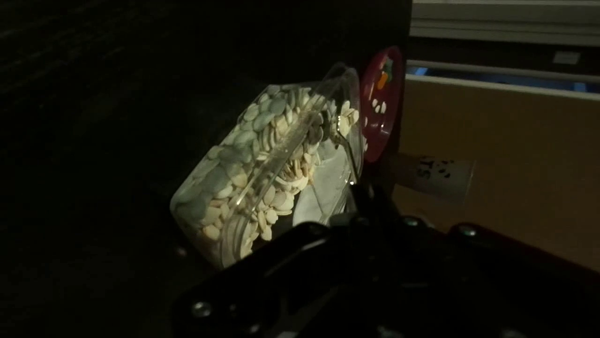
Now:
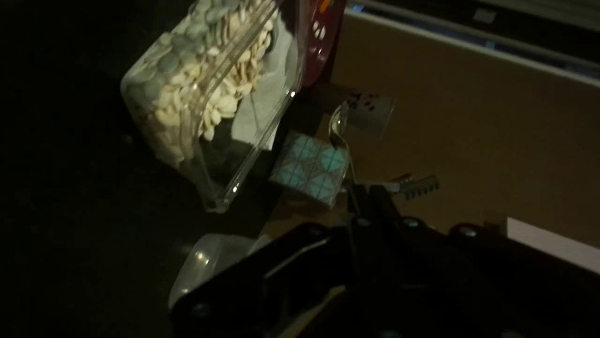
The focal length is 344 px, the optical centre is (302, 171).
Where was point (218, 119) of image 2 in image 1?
[275, 217]
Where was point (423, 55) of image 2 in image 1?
[499, 110]
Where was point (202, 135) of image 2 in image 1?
[259, 237]
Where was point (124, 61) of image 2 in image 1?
[174, 181]
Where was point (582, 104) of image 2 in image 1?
out of view
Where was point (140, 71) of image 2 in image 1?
[188, 188]
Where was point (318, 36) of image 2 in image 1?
[379, 111]
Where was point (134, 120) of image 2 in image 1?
[186, 235]
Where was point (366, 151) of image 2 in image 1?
[449, 220]
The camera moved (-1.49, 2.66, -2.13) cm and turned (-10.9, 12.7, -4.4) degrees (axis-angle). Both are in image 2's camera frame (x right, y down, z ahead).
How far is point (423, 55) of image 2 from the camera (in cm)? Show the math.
Match in image 1: (499, 110)
Lens distortion: small
With the camera's turn undone = (499, 110) rotated by (10.9, -12.7, 4.4) degrees = (420, 61)
Shift in y = 61 - 55 = 6 px, too small to triangulate
Estimated depth ≈ 113.7 cm
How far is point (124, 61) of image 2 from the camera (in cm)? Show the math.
Match in image 1: (174, 181)
Lens distortion: small
With the camera's turn undone = (174, 181) rotated by (10.9, -12.7, 4.4) degrees = (77, 98)
Shift in x = 77 - 124 = -47 px
Pixels from centre = 77 - 302 = -225 px
Depth = (focal length × move right - pixels from centre × move ahead) / shift = (344 × (-1.49) - (-225) × (-2.13)) / (-47) = (-512.56 - 479.25) / (-47) = -991.81 / (-47) = 21.1 cm
